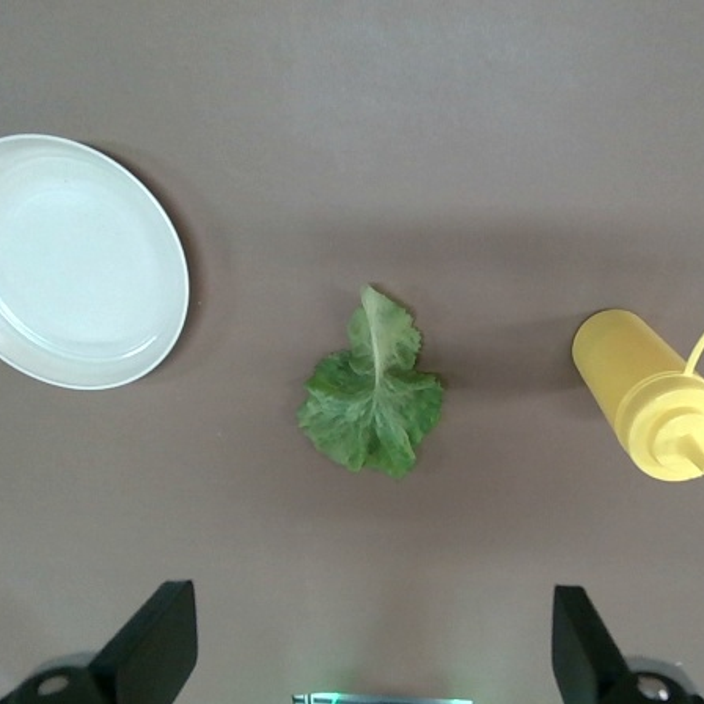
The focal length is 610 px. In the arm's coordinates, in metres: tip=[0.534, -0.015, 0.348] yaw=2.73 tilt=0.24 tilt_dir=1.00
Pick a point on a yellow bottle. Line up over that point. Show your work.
Yellow bottle: pixel (670, 417)
Going straight down, the gripper lands at: (418, 300)
Gap right in the picture: about 0.147 m
Gap up in the picture: about -0.029 m
Picture right, in the arm's axes = (cos(yaw), sin(yaw)) = (cos(2.73), sin(2.73)) = (-0.916, 0.400)
Picture up, in the arm's axes = (-sin(yaw), cos(yaw)) = (-0.400, -0.916)
Move = gap right * picture right + gap up * picture up = 0.147 * (-0.916, 0.400) + (-0.029) * (-0.400, -0.916) = (-0.123, 0.085) m
Target = tip + move = (0.534, -0.015) + (-0.123, 0.085) = (0.411, 0.070) m
Distance to move = sqrt((-0.123)^2 + 0.085^2) = 0.150 m
Lined up to begin with (within 0.02 m)? 0.150 >= 0.02, so no
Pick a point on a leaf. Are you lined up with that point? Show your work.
Leaf: pixel (370, 409)
Going straight down, the gripper lands at: (418, 300)
Gap right in the picture: about -0.043 m
Gap up in the picture: about -0.090 m
Picture right, in the arm's axes = (cos(yaw), sin(yaw)) = (cos(2.73), sin(2.73)) = (-0.916, 0.400)
Picture up, in the arm's axes = (-sin(yaw), cos(yaw)) = (-0.400, -0.916)
Move = gap right * picture right + gap up * picture up = -0.043 * (-0.916, 0.400) + (-0.090) * (-0.400, -0.916) = (0.075, 0.065) m
Target = tip + move = (0.534, -0.015) + (0.075, 0.065) = (0.609, 0.050) m
Distance to move = sqrt(0.075^2 + 0.065^2) = 0.099 m
Lined up (within 0.02 m)? 0.099 >= 0.02, so no
